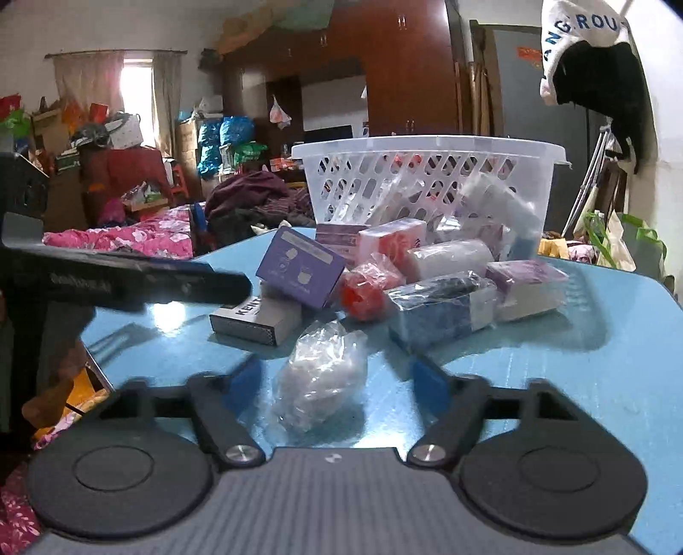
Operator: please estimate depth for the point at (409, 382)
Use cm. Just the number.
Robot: 16.0
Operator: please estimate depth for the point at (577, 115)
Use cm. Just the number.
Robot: 175.9
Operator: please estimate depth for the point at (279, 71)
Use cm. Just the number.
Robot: 270.1
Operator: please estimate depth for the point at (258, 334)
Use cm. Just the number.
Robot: 20.2
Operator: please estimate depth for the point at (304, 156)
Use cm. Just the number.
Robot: 31.6
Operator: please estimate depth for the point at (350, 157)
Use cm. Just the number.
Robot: 29.0
